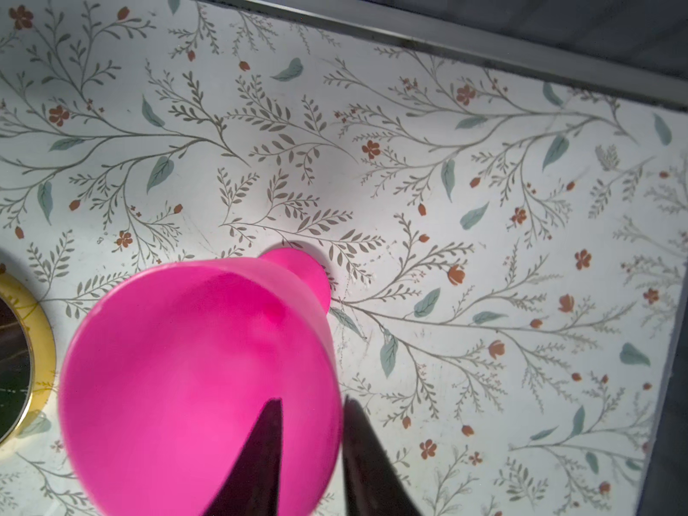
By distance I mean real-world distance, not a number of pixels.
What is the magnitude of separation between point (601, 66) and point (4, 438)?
588 mm

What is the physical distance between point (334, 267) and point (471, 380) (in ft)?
0.52

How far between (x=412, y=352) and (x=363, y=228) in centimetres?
11.3

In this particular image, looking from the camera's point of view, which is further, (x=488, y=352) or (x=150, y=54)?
(x=488, y=352)

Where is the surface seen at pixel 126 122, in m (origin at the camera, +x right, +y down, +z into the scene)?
(-0.180, -0.105, 0.218)

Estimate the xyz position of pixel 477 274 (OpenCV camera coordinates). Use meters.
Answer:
(0.117, 0.013, 0.273)

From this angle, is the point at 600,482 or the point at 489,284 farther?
the point at 600,482

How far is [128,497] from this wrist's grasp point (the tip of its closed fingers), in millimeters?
58

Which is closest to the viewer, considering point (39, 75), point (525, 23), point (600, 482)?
point (39, 75)

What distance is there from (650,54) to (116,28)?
466mm

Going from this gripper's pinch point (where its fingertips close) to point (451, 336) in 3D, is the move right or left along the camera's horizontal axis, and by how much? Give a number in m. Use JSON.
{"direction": "right", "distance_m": 0.106}

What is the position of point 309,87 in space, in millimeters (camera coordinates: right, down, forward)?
(-30, -135, 240)

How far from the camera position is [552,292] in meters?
0.28

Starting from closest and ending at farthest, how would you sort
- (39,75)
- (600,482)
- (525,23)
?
(39,75)
(525,23)
(600,482)

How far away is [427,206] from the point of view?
262 mm

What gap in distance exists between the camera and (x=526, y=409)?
11.37 inches

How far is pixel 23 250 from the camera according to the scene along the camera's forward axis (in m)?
0.21

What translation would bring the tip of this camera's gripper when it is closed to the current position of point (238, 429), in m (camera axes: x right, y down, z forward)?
(-0.035, 0.022, 0.029)

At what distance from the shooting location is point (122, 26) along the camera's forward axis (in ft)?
0.70

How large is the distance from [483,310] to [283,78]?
10.14 inches

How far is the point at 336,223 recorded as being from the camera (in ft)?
0.82

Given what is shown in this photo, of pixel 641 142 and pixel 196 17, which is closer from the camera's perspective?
pixel 196 17

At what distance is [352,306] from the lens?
0.846 feet

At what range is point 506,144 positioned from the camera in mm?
269

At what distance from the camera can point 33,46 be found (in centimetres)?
20.3

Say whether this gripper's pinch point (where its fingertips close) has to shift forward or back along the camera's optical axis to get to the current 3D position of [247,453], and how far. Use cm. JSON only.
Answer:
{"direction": "back", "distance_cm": 2.6}

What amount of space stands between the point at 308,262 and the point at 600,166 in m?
0.27
